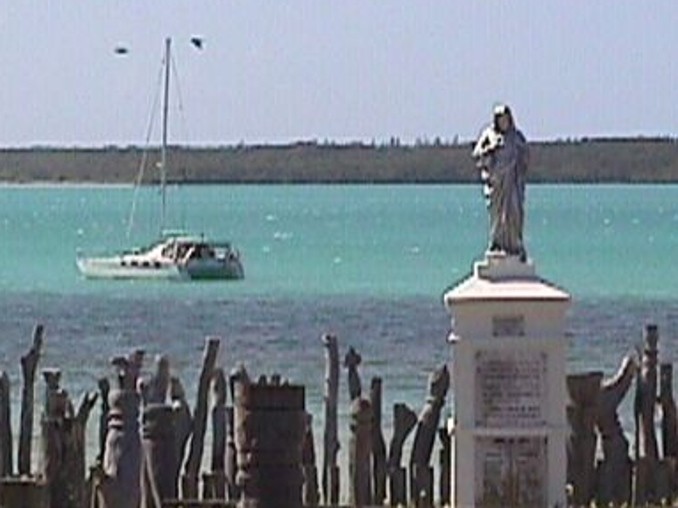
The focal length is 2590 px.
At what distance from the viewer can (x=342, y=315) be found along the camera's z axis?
57551mm

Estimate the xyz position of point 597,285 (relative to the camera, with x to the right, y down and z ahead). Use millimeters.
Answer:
(7007, 864, 70133)

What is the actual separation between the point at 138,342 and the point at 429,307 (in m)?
11.1

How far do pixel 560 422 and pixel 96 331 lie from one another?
37895mm

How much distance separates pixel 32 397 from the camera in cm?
2226

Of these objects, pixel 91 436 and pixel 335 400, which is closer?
pixel 335 400

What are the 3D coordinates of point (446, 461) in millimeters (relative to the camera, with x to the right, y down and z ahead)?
(834, 1600, 20012)

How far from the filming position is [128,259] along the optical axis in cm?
7766

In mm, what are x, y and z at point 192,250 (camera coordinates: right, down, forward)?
(-4302, -103, 76099)

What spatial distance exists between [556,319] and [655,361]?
368cm

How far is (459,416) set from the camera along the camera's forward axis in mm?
17700

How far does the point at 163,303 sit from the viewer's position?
6597 centimetres

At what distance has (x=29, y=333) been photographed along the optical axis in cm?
5283

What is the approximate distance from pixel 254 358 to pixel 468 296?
92.3 feet

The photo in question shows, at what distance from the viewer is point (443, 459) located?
792 inches

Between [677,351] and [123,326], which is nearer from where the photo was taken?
[677,351]

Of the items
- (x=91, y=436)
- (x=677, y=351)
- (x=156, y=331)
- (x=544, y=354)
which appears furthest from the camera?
(x=156, y=331)

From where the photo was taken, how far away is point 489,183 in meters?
18.1

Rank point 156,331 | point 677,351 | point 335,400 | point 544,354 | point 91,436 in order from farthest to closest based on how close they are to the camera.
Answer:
point 156,331 → point 677,351 → point 91,436 → point 335,400 → point 544,354

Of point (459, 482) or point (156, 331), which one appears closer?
point (459, 482)

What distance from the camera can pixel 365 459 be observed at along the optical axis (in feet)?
65.5

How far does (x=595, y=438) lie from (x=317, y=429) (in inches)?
390

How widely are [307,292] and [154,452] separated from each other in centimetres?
4993
